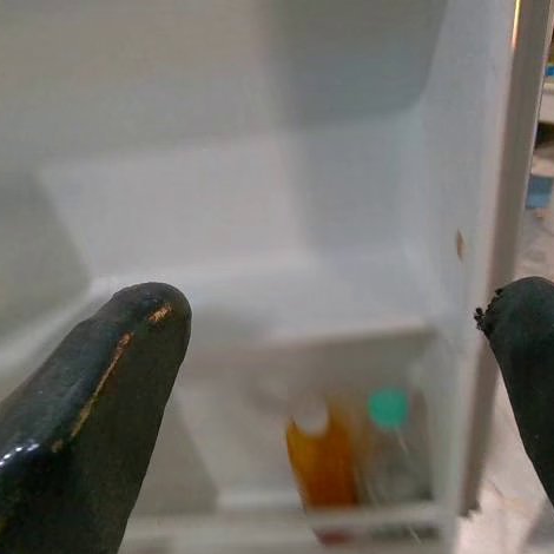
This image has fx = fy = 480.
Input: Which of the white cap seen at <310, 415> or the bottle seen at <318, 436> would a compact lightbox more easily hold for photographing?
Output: the white cap
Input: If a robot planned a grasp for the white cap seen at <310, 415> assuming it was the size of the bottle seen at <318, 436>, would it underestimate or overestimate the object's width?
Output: overestimate
